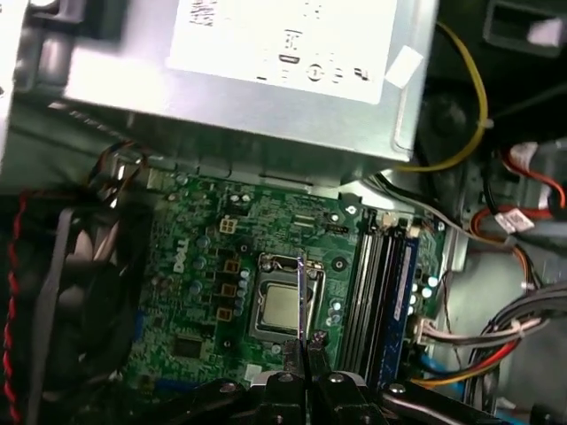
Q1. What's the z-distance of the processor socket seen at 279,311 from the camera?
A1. ~26.6cm

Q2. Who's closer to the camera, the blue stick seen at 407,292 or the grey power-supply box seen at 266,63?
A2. the grey power-supply box

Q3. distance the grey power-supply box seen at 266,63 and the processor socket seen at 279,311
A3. ~18.7cm

